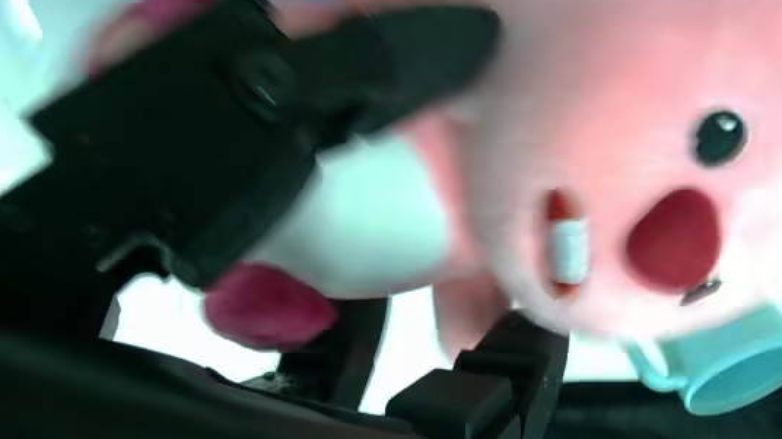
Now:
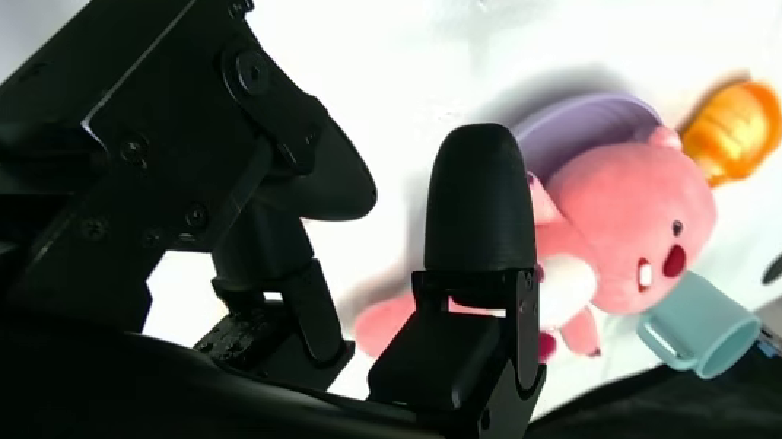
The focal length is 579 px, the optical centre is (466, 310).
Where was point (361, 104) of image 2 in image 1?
out of view
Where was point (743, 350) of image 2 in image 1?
[772, 385]
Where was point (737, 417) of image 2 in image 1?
out of view
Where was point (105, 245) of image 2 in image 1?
on the gripper
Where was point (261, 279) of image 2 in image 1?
moved
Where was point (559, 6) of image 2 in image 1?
out of view
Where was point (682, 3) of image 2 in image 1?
out of view
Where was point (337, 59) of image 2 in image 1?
out of view
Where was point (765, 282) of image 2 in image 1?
out of view
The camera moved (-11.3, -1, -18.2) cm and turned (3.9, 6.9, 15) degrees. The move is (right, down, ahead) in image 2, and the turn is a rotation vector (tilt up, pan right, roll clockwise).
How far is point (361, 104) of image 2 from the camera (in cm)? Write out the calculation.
Same point in image 1: out of view, so can't triangulate
Depth by eye: about 29.6 cm
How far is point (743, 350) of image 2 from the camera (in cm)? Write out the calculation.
Same point in image 1: (772, 385)
Lens distortion: small
Corrected for the turn = (772, 385) rotated by (-3.9, -6.9, -15) degrees = (703, 350)
Parallax in x = 703 - 743 = -40 px
Pixels from centre = 703 - 466 = 237 px
Depth = (focal length * move right - pixels from centre * move ahead) / parallax = (579 * (-11.3) - 237 * (-18.2)) / (-40) = (-6542.7 - (-4313.4)) / (-40) = -2229.3 / (-40) = 55.7 cm
